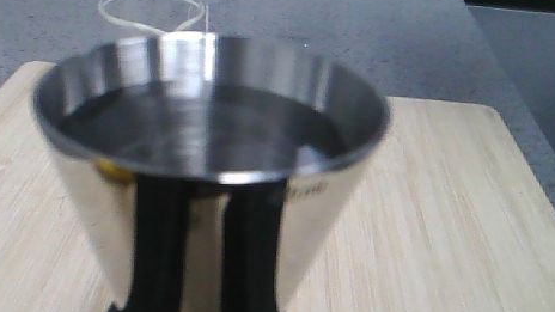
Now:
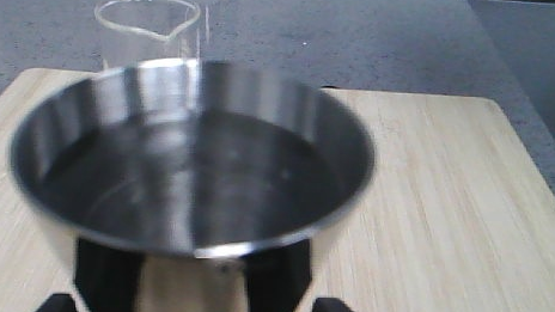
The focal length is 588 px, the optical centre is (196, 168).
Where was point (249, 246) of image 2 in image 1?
moved
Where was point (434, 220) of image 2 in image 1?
[432, 225]
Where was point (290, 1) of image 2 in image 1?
[291, 3]
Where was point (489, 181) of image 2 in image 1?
[488, 187]
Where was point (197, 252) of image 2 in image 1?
moved
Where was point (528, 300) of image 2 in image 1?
[524, 307]
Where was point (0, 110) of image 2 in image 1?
[0, 102]
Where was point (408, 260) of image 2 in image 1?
[406, 263]
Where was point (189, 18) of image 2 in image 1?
[192, 16]
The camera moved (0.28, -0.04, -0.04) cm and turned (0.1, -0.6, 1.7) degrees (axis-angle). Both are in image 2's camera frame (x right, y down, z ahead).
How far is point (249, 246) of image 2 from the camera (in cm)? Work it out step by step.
Match in image 1: it moved, so can't triangulate
Estimated depth ~ 6.2 cm
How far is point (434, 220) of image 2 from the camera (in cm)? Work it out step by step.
Match in image 1: (432, 225)
Lens distortion: small
Corrected for the turn = (432, 225) rotated by (-0.1, 0.6, -1.7) degrees = (441, 219)
Parallax in x = 441 - 434 = 7 px, too small to triangulate
Estimated depth ~ 24.6 cm
